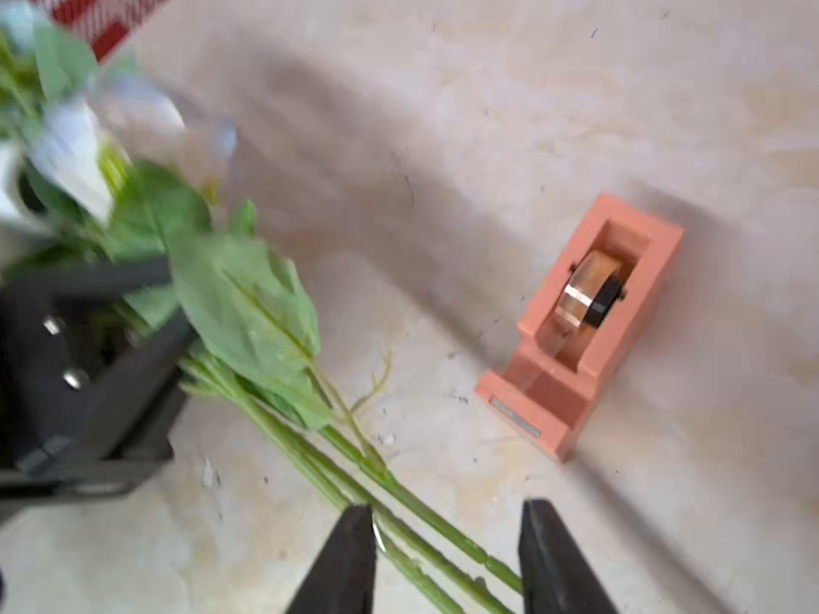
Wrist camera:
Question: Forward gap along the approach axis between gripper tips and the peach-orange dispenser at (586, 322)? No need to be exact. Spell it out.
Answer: Thirteen centimetres.

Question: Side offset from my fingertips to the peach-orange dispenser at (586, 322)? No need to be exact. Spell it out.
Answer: Seven centimetres right.

